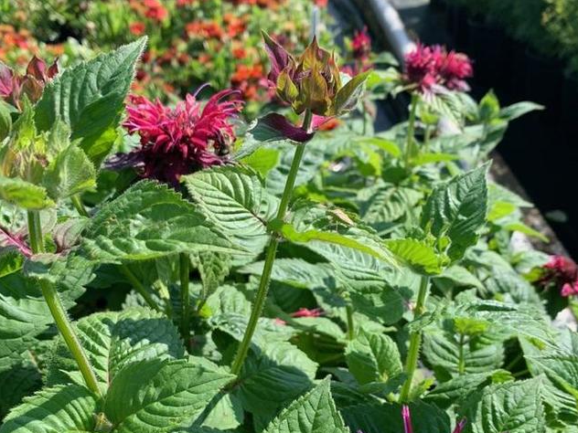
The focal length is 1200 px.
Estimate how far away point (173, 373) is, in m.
0.345
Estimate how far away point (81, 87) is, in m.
0.366
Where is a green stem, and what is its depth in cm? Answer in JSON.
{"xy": [271, 255], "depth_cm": 39.2}
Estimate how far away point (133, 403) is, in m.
0.348
